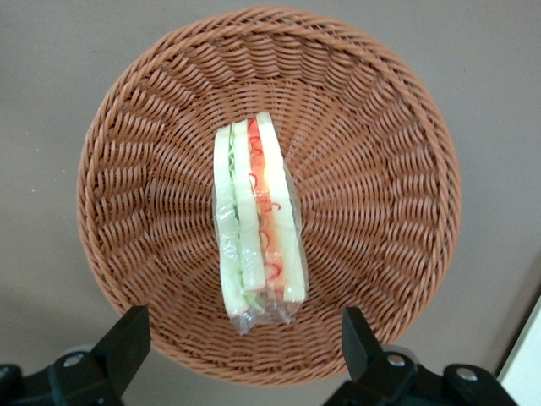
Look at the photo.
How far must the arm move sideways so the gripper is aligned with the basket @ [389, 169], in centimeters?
11.3 centimeters to the right
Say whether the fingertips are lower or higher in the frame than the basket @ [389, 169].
lower
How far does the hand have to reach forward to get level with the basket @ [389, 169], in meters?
0.129 meters
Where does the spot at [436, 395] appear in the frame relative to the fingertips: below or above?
below
